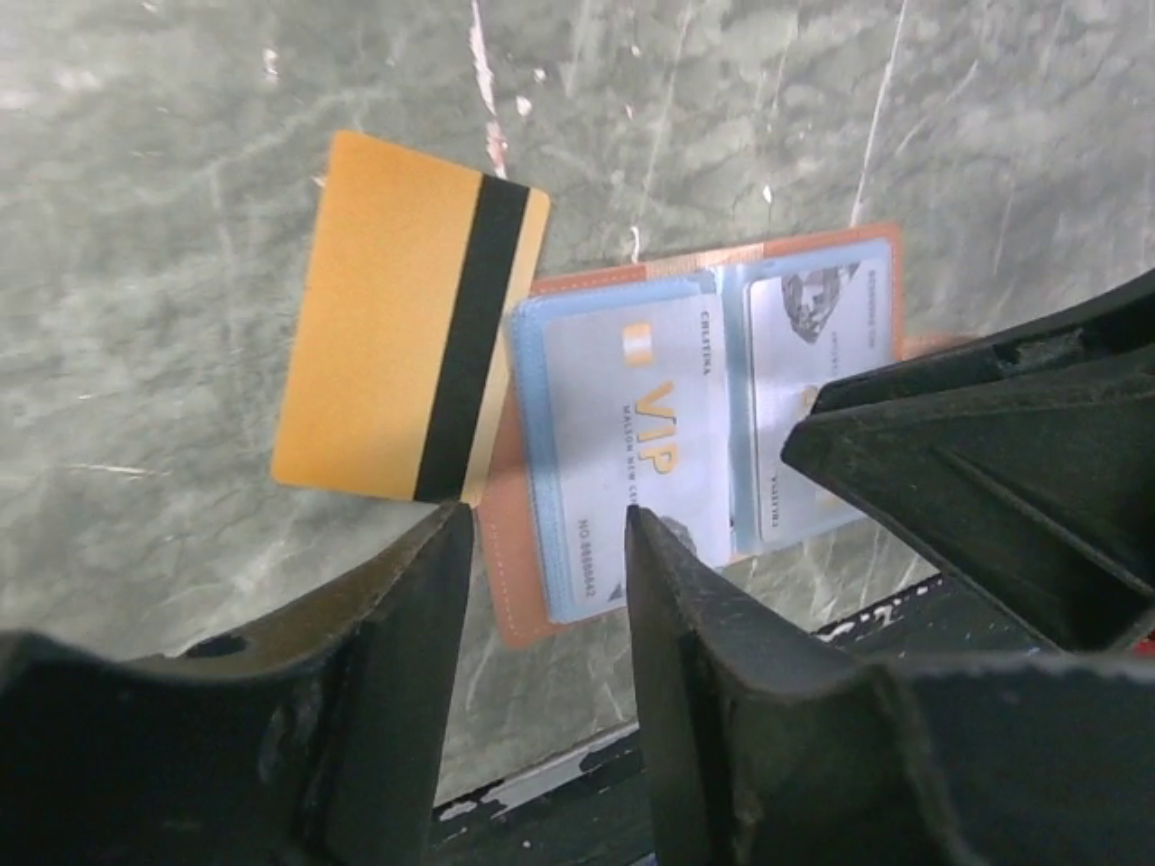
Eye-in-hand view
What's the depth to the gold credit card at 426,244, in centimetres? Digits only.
17.3
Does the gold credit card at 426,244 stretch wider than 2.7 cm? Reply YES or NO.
YES.
